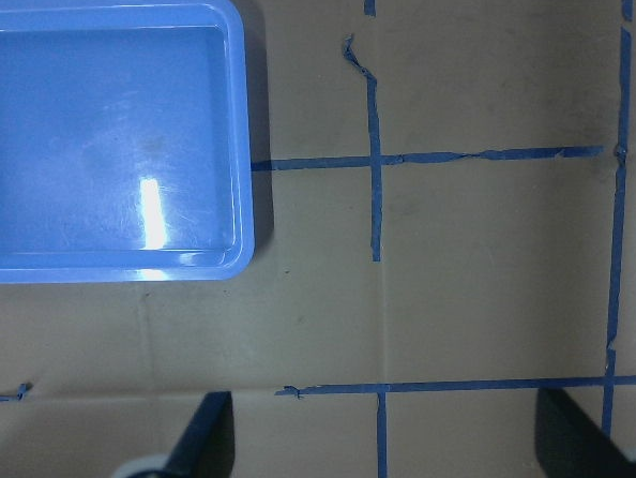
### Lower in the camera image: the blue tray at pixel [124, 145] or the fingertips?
The fingertips.

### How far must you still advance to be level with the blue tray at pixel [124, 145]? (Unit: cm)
34.2 centimetres.

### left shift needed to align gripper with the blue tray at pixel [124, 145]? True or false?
True.

